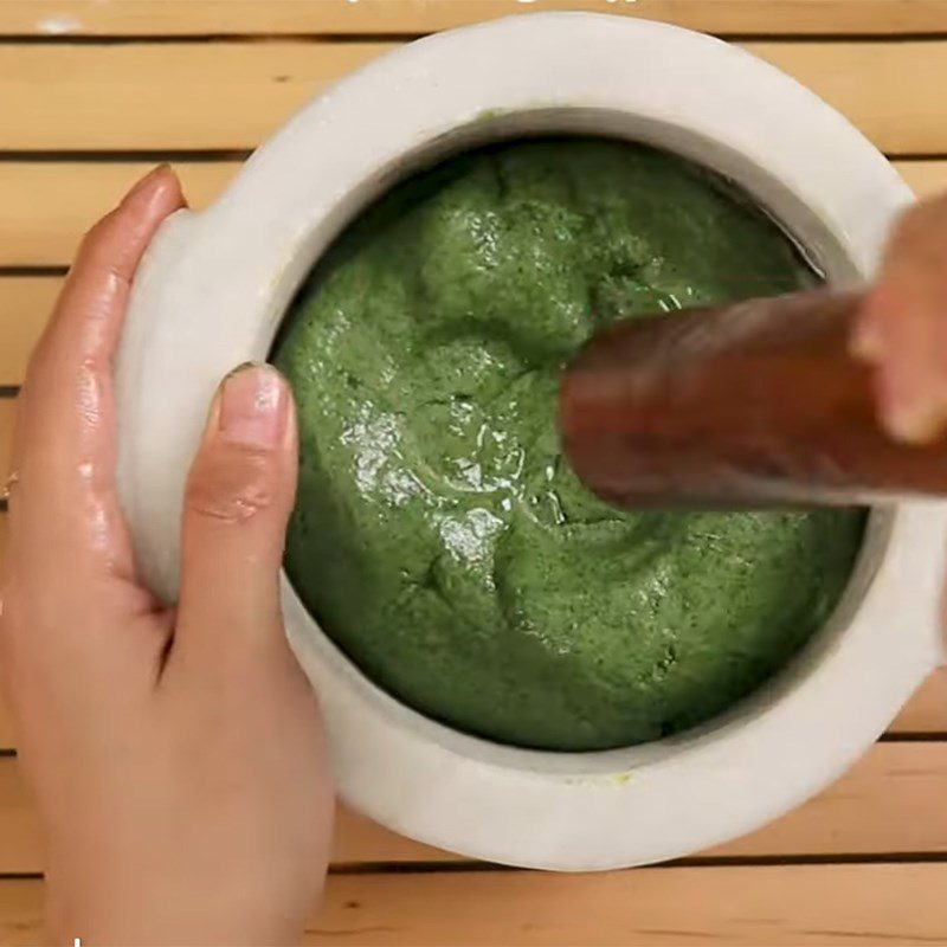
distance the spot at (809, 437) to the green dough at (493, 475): 141 millimetres.
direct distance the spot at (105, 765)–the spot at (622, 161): 166 millimetres.
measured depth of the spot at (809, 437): 339 millimetres.
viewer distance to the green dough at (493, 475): 472 millimetres.
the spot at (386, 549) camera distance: 463 millimetres.
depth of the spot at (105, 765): 452 millimetres.
